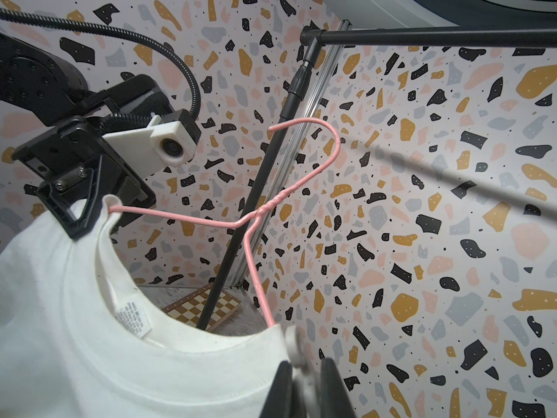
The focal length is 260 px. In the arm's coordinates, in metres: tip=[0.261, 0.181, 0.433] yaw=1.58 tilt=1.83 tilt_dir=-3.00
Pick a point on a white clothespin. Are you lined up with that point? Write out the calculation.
White clothespin: pixel (295, 344)
Where the gripper would land, going straight down: (308, 373)
Offset right in the image ~ -0.009 m
Offset up in the image ~ 0.004 m
Image right, in the arm's axes = (cos(yaw), sin(yaw)) = (cos(1.58), sin(1.58)) = (-0.009, 1.000)
Image up, in the arm's axes = (-sin(yaw), cos(yaw)) = (-1.000, -0.009)
Move = offset right * image right + offset up * image up = -0.009 * (-0.009, 1.000) + 0.004 * (-1.000, -0.009) = (-0.004, -0.009) m
New position = tip + move = (0.261, 0.181) + (-0.004, -0.009) = (0.257, 0.172) m
Length of the move = sqrt((-0.004)**2 + (-0.009)**2) = 0.010 m
Lined up (within 0.02 m)? 0.010 < 0.02, so yes
